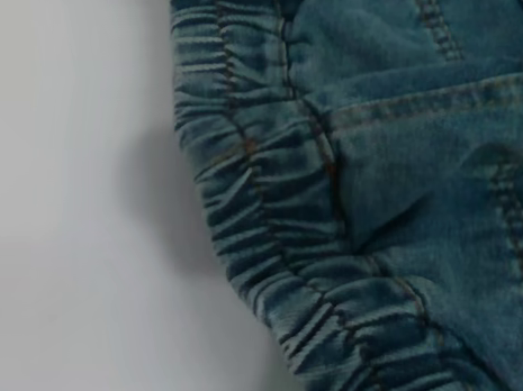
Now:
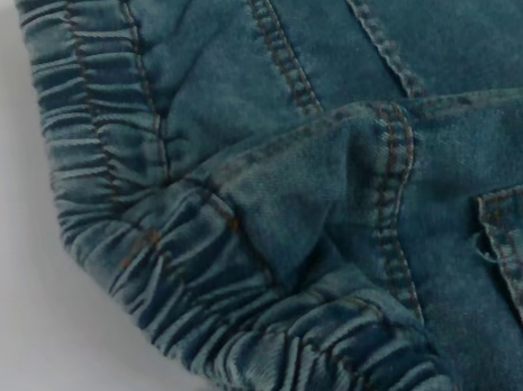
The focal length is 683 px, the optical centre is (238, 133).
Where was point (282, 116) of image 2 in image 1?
[410, 35]
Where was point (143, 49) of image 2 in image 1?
out of view
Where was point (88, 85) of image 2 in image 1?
out of view
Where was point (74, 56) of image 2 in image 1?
out of view
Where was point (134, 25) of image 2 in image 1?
out of view
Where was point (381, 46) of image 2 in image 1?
out of view
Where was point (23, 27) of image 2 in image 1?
out of view
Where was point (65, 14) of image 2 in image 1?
out of view
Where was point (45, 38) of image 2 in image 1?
out of view
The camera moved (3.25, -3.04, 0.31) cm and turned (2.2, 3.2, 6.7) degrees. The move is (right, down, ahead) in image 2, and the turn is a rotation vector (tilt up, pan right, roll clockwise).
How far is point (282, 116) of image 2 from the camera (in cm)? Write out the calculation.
Match in image 1: (410, 35)
Lens distortion: small
Without the rotation = (410, 35) rotated by (-2.2, -3.2, -6.7) degrees = (358, 46)
Shift in x = 358 − 282 = 76 px
Pixels from centre = 358 − 238 = 120 px
Depth = (focal length × move right − pixels from centre × move ahead) / shift = (683 × 3.25 − 120 × 0.31) / 76 = (2219.75 − 37.2) / 76 = 2182.55 / 76 = 28.7 cm
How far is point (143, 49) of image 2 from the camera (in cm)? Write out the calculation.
Match in image 1: out of view, so can't triangulate
Depth by eye ≈ 30.0 cm
